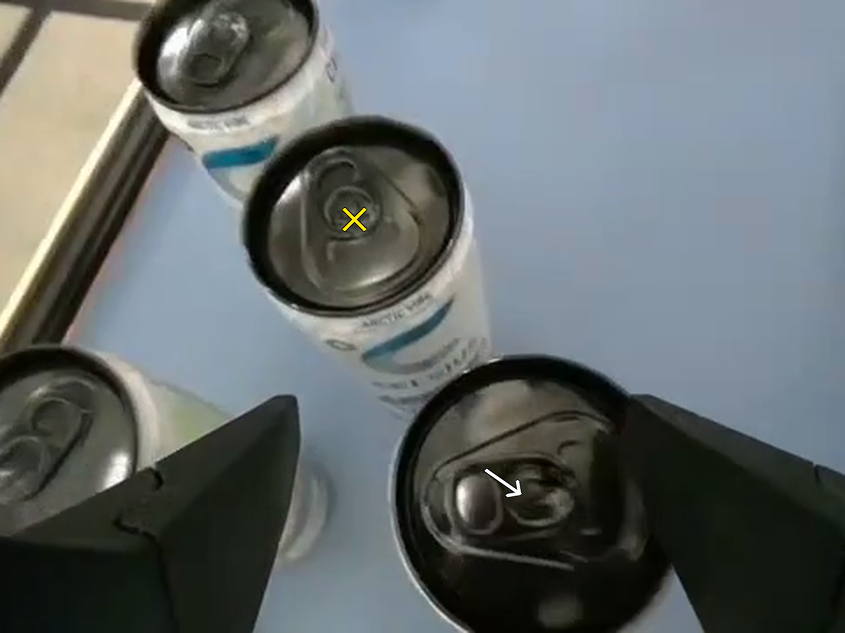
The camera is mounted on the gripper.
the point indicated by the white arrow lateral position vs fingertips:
1.1 cm to the right.
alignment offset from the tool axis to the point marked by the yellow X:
2.4 cm to the left, then 3.1 cm up.
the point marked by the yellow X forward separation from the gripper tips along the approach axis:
4.2 cm.
